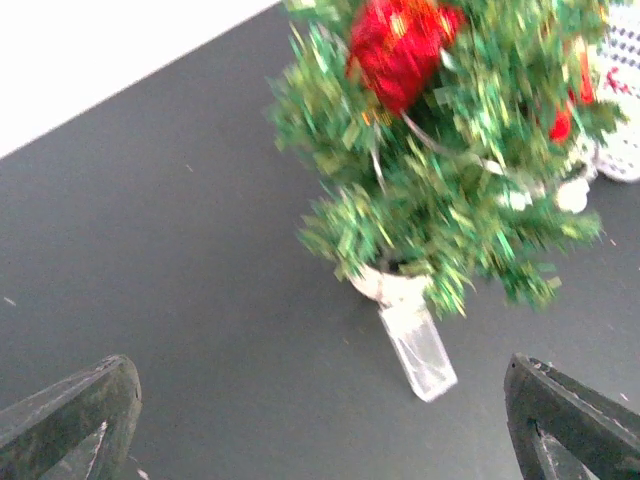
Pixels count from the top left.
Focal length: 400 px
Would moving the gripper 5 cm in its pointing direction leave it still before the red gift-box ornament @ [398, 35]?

Yep

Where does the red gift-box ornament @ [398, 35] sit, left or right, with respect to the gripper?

Right

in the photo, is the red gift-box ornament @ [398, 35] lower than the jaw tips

Nope

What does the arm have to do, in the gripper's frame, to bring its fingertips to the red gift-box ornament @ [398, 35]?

2.8 cm right / 7.8 cm up / 9.8 cm forward

